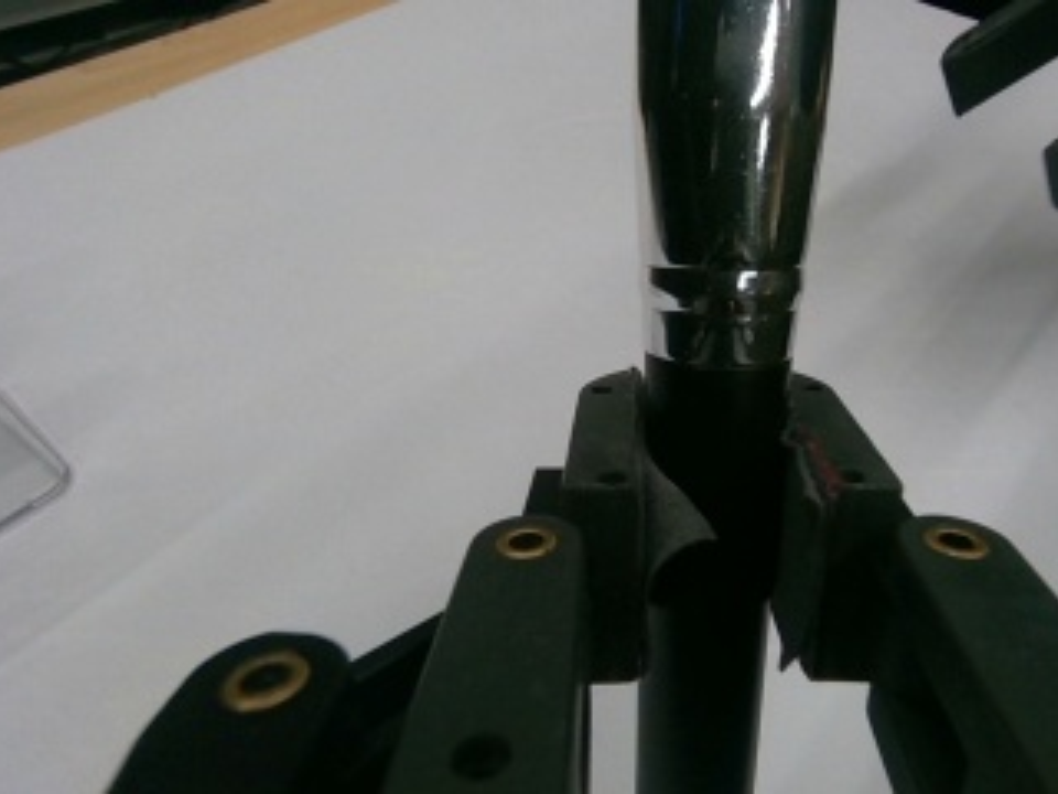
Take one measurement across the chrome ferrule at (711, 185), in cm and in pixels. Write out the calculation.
Actual span: about 1.8 cm
Opposite edges: (643, 185), (811, 185)
Span in pixels = 811 - 643 = 168 px
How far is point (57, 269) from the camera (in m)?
0.264
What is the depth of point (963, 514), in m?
0.220
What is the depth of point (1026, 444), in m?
0.240
